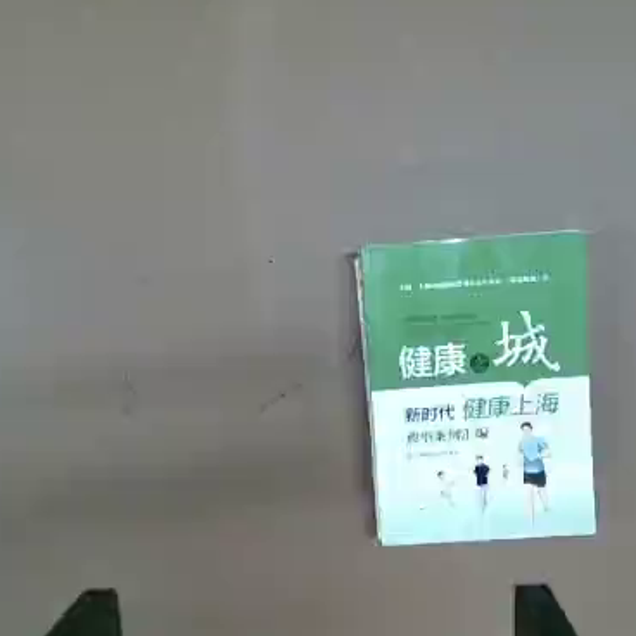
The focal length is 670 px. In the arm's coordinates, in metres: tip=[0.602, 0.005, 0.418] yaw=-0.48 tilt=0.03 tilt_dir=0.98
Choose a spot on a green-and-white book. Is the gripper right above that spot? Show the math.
Green-and-white book: at (477, 389)
Where the gripper would land: (350, 378)
Error right in the image ≈ 0.100 m
Error up in the image ≈ -0.006 m
Image right, in the arm's axes = (cos(yaw), sin(yaw)) = (cos(-0.48), sin(-0.48)) = (0.887, -0.462)
Image up, in the arm's axes = (-sin(yaw), cos(yaw)) = (0.462, 0.887)
Move = error right × image right + error up × image up = 0.100 × (0.887, -0.462) + (-0.006) × (0.462, 0.887) = (0.086, -0.052) m
New position = tip + move = (0.602, 0.005) + (0.086, -0.052) = (0.688, -0.047) m
Distance to move = √(0.086² + (-0.052)²) = 0.100 m
Lined up (within 0.02 m)? 0.100 ≥ 0.02, so no
